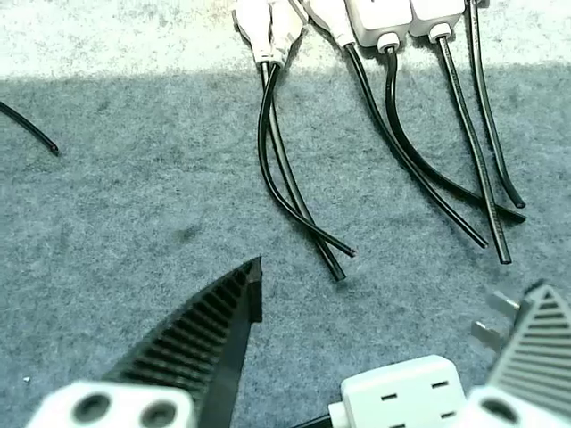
which farther the surface at column 164, row 341 or the surface at column 501, row 147:
surface at column 501, row 147
